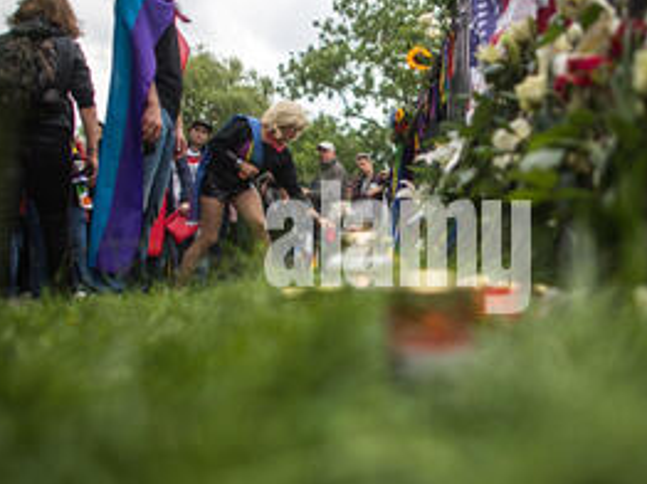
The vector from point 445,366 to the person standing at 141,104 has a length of 3.43 m.
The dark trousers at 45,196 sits 4.19 m from the camera.
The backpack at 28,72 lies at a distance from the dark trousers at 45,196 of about 0.64 m.
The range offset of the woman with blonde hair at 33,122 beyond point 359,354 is 2.33 m.
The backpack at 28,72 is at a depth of 4.03 m.
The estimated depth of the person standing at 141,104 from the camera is 4.52 m.
